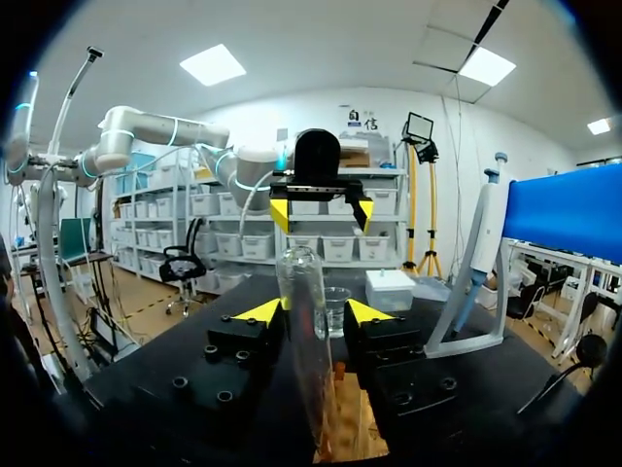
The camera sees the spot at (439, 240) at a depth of 2.10 metres.
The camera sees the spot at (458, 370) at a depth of 0.19 metres.
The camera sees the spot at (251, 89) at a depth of 2.17 metres.
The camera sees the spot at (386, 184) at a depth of 2.13 metres.
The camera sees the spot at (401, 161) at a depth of 2.13 metres.
